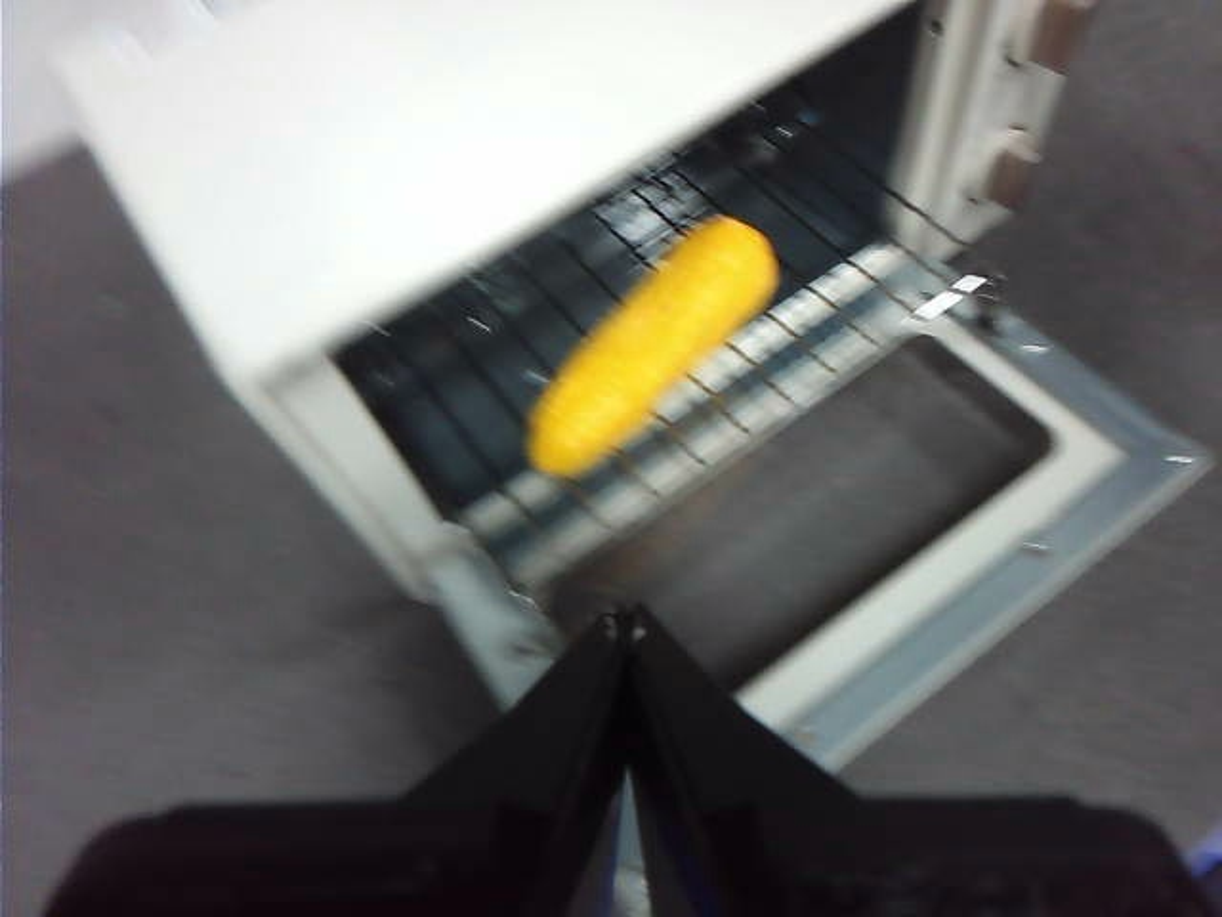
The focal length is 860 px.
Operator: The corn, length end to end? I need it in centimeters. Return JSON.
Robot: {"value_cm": 13}
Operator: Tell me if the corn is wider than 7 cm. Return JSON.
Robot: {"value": false}
